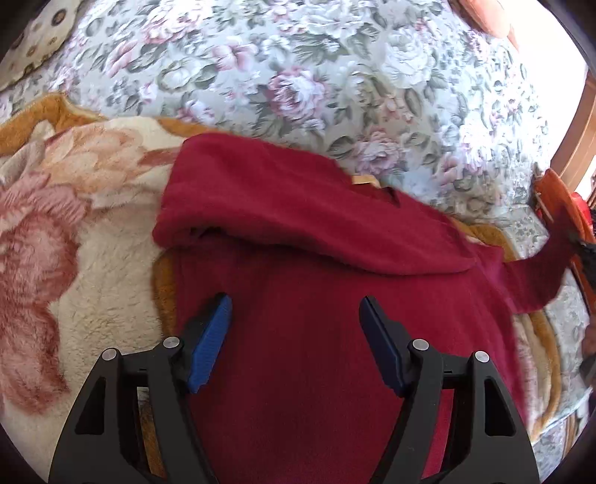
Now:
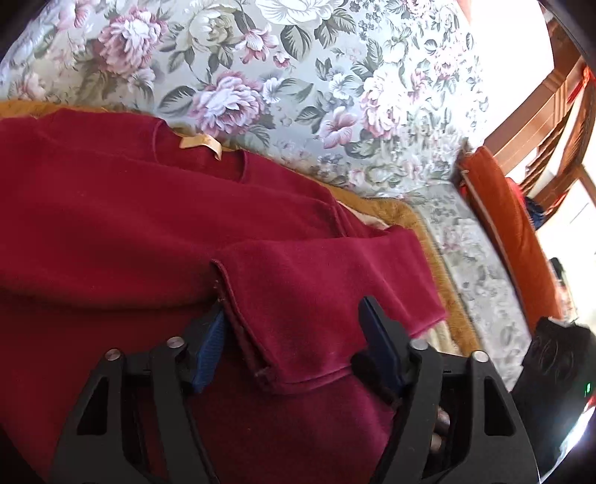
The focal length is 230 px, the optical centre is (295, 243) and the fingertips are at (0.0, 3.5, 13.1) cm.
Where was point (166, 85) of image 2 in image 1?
[333, 134]
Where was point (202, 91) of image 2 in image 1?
[360, 141]
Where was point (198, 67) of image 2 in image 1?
[356, 123]
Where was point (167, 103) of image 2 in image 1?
[334, 148]
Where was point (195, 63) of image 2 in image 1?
[353, 119]
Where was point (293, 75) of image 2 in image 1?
[417, 130]
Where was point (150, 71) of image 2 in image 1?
[321, 121]
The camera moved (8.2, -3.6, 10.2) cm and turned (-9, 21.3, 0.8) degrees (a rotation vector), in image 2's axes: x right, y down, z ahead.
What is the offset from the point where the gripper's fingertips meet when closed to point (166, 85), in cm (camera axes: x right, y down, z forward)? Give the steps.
Match in image 1: (333, 134)
Lens distortion: too large to triangulate
Depth by eye ≈ 17.3 cm
Right of the camera ≈ -13.7 cm
Down from the camera ≈ -16.9 cm
Offset = (right, down, depth) − fingertips = (-13.7, -16.9, 17.3) − (0.0, 3.5, 13.1) = (-13.7, -20.4, 4.2) cm
Between the fingers? no
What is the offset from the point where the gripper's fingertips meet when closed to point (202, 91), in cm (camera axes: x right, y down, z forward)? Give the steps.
Match in image 1: (360, 141)
Lens distortion: too large to triangulate
Depth by eye ≈ 19.6 cm
Right of the camera ≈ -10.1 cm
Down from the camera ≈ -16.6 cm
Offset = (right, down, depth) − fingertips = (-10.1, -16.6, 19.6) − (0.0, 3.5, 13.1) = (-10.1, -20.1, 6.5) cm
Between the fingers? no
